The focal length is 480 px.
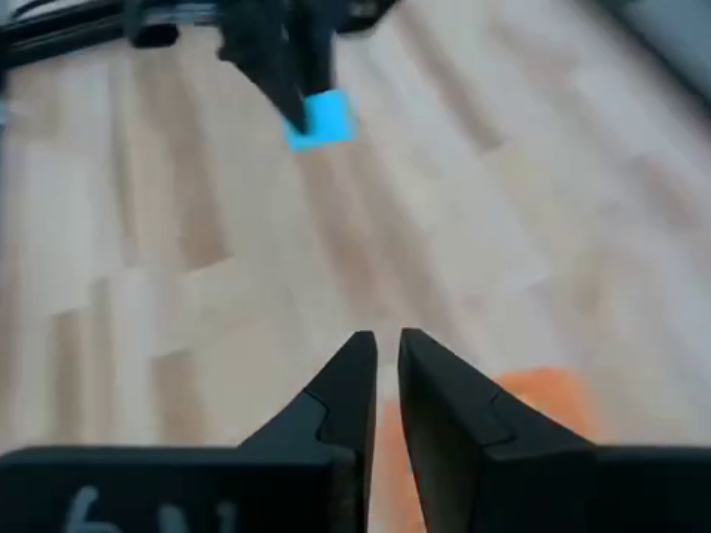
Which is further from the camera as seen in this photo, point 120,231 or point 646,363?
point 120,231

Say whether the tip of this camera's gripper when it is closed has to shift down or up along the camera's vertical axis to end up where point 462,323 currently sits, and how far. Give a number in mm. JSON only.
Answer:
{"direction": "down", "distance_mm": 28}

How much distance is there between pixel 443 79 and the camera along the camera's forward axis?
1.827ft

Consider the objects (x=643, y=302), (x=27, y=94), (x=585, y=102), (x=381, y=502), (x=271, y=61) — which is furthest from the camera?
(x=27, y=94)

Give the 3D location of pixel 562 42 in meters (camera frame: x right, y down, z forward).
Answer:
(0.245, -0.266, 0.573)

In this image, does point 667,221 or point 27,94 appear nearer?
point 667,221

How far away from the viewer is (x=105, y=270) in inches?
17.95

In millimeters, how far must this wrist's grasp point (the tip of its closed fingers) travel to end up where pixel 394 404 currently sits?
278

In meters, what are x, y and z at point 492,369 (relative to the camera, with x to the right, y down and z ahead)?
(0.108, 0.082, 0.381)

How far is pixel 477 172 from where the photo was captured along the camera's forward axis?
48.4cm

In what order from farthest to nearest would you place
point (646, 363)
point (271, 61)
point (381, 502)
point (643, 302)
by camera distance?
point (643, 302), point (646, 363), point (381, 502), point (271, 61)

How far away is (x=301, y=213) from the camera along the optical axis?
18.62 inches

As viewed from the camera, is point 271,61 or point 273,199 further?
point 273,199

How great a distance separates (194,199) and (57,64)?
340 mm

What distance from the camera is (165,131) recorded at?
548 millimetres

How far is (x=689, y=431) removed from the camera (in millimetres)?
348

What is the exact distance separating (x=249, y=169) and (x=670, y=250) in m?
0.407

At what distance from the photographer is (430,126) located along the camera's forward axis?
0.521m

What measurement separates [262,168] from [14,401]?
31.3 cm

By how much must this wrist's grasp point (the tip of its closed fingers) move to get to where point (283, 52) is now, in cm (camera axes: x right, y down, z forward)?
(-5.1, -15.0, 18.2)

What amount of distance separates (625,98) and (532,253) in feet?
0.759

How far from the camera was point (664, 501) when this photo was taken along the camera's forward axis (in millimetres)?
36

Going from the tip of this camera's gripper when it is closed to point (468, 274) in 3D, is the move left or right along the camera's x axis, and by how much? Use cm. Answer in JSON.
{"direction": "right", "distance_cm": 9.2}

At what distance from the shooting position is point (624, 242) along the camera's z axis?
1.415 feet

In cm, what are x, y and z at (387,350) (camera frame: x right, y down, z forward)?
(2.6, 6.9, 39.5)

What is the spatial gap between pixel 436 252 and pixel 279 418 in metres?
0.385

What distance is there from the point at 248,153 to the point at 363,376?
477 millimetres
